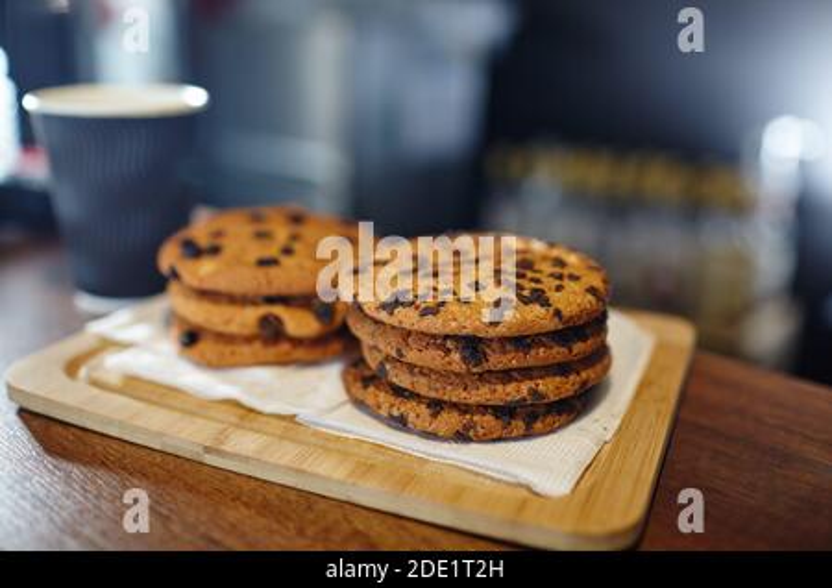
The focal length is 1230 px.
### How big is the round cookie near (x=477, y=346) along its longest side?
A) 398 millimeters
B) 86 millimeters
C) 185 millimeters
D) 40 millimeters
B

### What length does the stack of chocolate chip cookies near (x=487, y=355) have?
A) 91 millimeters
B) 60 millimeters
A

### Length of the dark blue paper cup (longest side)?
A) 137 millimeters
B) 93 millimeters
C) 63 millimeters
B

